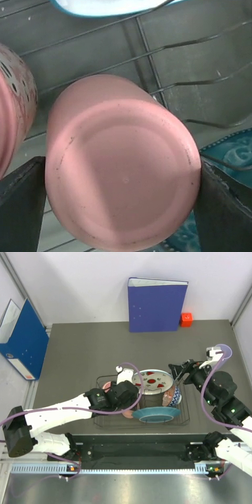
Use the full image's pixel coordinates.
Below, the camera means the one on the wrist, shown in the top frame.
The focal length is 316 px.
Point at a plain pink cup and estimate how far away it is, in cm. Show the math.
Location: (122, 163)
Opposite edges: (46, 161), (200, 165)
Apparent size = sqrt((200 - 46)^2 + (165 - 161)^2) = 154 px
Physical size: about 6.0 cm
Depth = focal length * physical size / apparent size = 316 * 6.0 / 154 = 12.3 cm
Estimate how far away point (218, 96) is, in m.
0.28
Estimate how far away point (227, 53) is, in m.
0.28
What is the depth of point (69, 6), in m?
0.16
